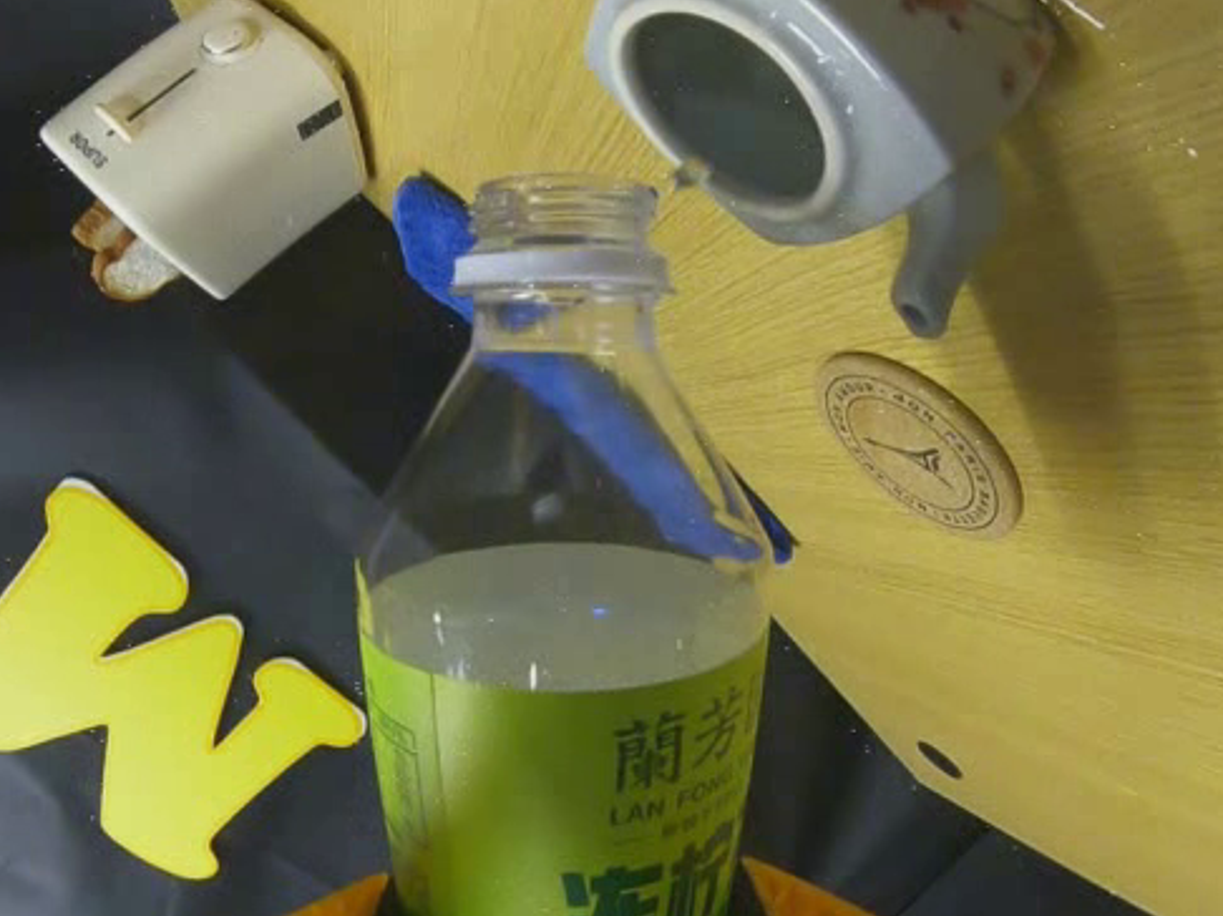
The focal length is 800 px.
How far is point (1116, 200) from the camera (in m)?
0.13
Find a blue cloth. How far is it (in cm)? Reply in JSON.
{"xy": [577, 398], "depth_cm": 9.9}
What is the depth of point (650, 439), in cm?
10.0
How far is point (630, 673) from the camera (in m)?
0.09
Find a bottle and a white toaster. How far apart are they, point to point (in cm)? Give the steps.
Bottle: at (567, 738), depth ≈ 9.1 cm
White toaster: at (210, 147), depth ≈ 31.6 cm
Gap in the image plane ≈ 29.6 cm
Depth gap = 31.6 − 9.1 = 22.5 cm
Distance = √(gap in the image plane² + depth gap²) = √(29.6² + 22.5²) = 37.2 cm
